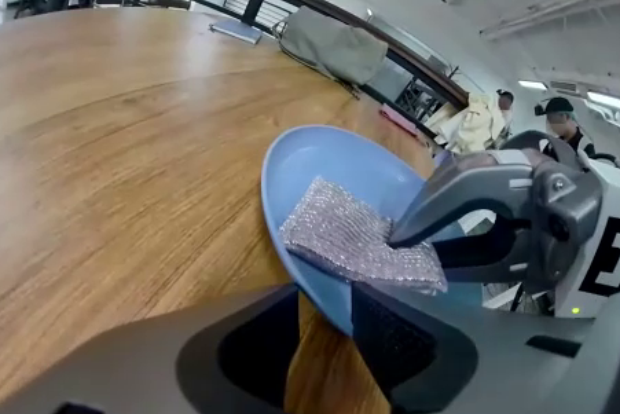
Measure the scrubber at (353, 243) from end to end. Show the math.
Actual size ≈ 10.7 cm
Endpoints: (296, 206), (427, 291)
Size in pixels = sqrt((427 - 296)^2 + (291 - 206)^2) = 156 px
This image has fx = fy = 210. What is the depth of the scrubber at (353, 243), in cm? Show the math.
Distance from the camera = focal length * actual size / size in pixels = 210 * 10.7 / 156 = 14.4 cm
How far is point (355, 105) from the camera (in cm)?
53.2
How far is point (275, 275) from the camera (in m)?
0.123
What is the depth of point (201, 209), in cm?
12.9
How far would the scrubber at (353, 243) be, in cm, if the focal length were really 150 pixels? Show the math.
Distance from the camera = focal length * actual size / size in pixels = 150 * 10.7 / 156 = 10.3 cm
